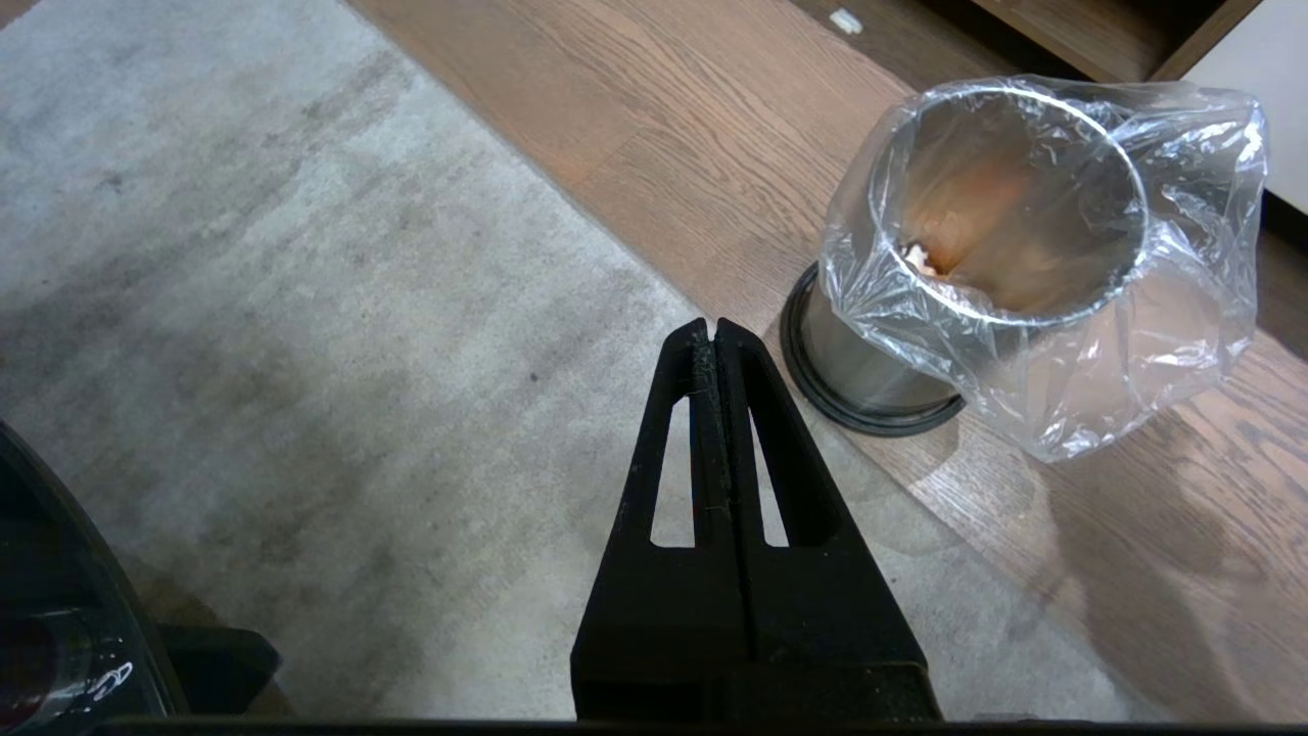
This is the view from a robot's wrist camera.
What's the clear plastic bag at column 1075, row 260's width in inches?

11.4 inches

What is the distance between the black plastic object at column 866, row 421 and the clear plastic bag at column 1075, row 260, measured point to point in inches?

10.9 inches

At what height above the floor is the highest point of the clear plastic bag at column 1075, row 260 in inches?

14.3 inches

